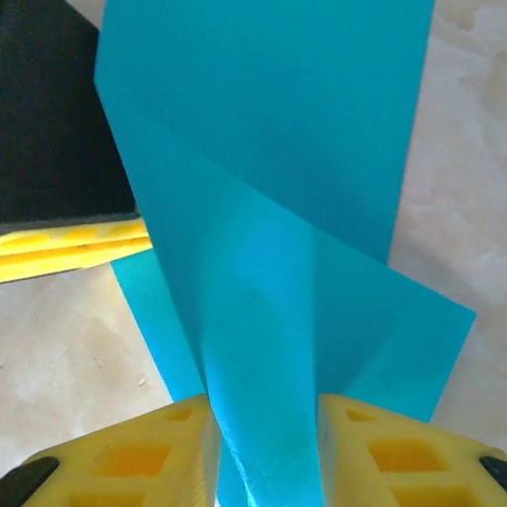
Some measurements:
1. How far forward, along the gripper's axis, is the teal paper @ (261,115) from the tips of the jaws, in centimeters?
approximately 5.6 cm
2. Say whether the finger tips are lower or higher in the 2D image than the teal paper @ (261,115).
lower
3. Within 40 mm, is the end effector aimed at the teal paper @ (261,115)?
no
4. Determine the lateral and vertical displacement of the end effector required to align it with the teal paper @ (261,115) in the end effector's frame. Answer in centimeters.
left by 0.2 cm and up by 5.7 cm
